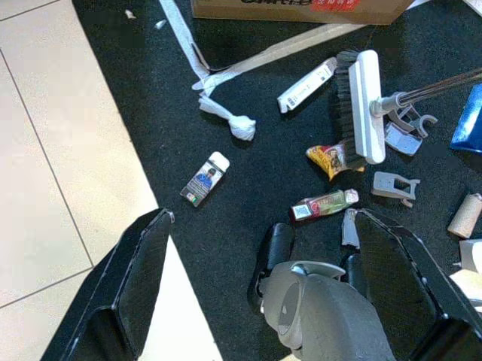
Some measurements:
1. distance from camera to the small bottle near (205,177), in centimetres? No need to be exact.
Roughly 66 centimetres.
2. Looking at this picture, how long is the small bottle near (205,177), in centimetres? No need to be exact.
Roughly 12 centimetres.
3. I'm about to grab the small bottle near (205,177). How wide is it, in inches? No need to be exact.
About 2 inches, judging by the image.
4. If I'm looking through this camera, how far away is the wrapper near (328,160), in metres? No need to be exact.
0.66 metres from the camera.
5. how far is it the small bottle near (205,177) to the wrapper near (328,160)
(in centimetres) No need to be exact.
Close to 27 centimetres.
